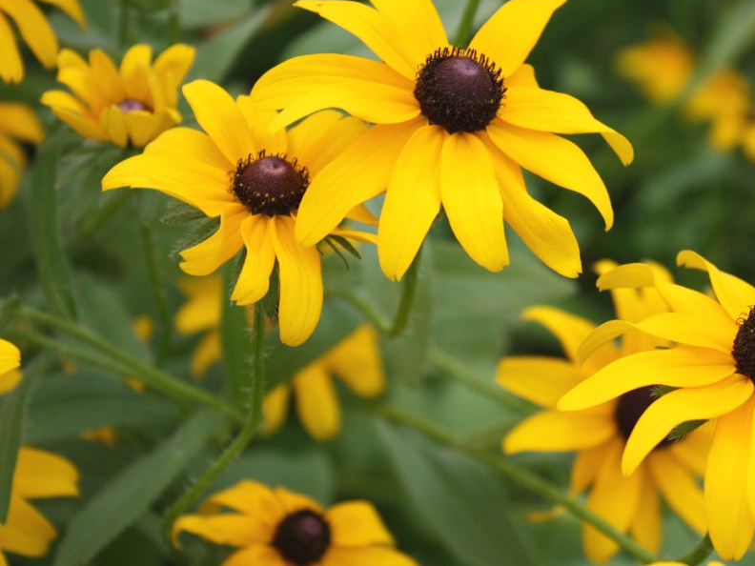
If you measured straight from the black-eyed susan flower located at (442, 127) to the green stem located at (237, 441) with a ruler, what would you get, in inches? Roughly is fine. 3 in
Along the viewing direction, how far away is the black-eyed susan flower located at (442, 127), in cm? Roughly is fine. 31 cm
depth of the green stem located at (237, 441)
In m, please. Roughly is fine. 0.32 m
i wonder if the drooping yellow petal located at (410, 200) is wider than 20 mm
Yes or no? No
